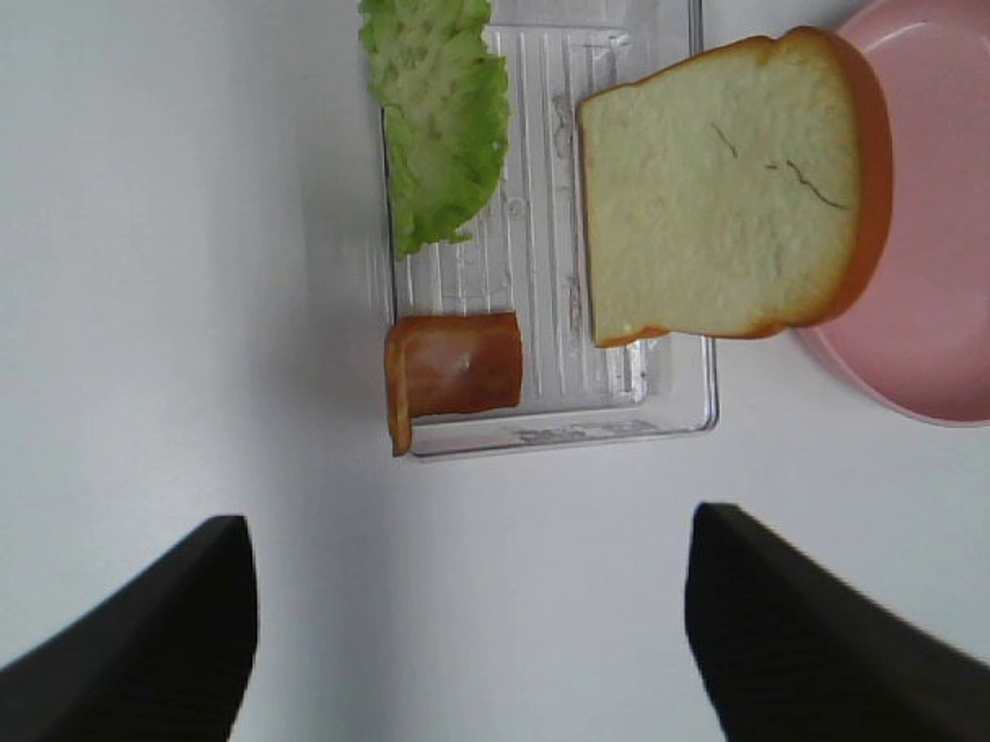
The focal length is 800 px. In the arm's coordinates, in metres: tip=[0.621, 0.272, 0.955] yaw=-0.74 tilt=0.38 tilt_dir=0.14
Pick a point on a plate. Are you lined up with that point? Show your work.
Plate: at (912, 342)
Where the gripper would land: (324, 388)
Error right in the picture ≈ 0.290 m
Error up in the picture ≈ 0.021 m
Picture right, in the arm's axes = (cos(yaw), sin(yaw)) = (cos(-0.74), sin(-0.74)) = (0.738, -0.674)
Picture up, in the arm's axes = (-sin(yaw), cos(yaw)) = (0.674, 0.738)
Move = error right × picture right + error up × picture up = 0.290 × (0.738, -0.674) + 0.021 × (0.674, 0.738) = (0.228, -0.180) m
New position = tip + move = (0.621, 0.272) + (0.228, -0.180) = (0.849, 0.092) m
Length of the move = √(0.228² + (-0.180)²) = 0.290 m
Lined up (within 0.02 m)? 0.290 ≥ 0.02, so no
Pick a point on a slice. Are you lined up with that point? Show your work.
Slice: at (738, 166)
Where the gripper would land: (324, 388)
Error right in the picture ≈ 0.136 m
Error up in the picture ≈ 0.087 m
Picture right, in the arm's axes = (cos(yaw), sin(yaw)) = (cos(-0.74), sin(-0.74)) = (0.738, -0.674)
Picture up, in the arm's axes = (-sin(yaw), cos(yaw)) = (0.674, 0.738)
Move = error right × picture right + error up × picture up = 0.136 × (0.738, -0.674) + 0.087 × (0.674, 0.738) = (0.159, -0.027) m
New position = tip + move = (0.621, 0.272) + (0.159, -0.027) = (0.780, 0.245) m
Length of the move = √(0.159² + (-0.027)²) = 0.161 m
Lined up (within 0.02 m)? 0.161 ≥ 0.02, so no
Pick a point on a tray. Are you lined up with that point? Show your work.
Tray: at (569, 49)
Where the gripper would land: (324, 388)
Error right in the picture ≈ 0.110 m
Error up in the picture ≈ 0.151 m
Picture right, in the arm's axes = (cos(yaw), sin(yaw)) = (cos(-0.74), sin(-0.74)) = (0.738, -0.674)
Picture up, in the arm's axes = (-sin(yaw), cos(yaw)) = (0.674, 0.738)
Move = error right × picture right + error up × picture up = 0.110 × (0.738, -0.674) + 0.151 × (0.674, 0.738) = (0.183, 0.037) m
New position = tip + move = (0.621, 0.272) + (0.183, 0.037) = (0.804, 0.309) m
Length of the move = √(0.183² + 0.037²) = 0.187 m
Lined up (within 0.02 m)? 0.187 ≥ 0.02, so no
